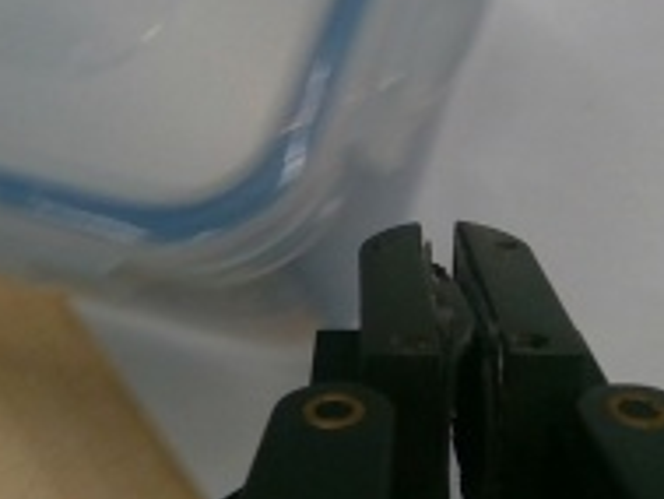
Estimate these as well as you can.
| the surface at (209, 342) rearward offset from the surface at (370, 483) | 10.2 cm. |
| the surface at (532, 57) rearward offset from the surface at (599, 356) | 2.8 cm. |
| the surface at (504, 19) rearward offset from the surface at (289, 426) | 10.5 cm. |
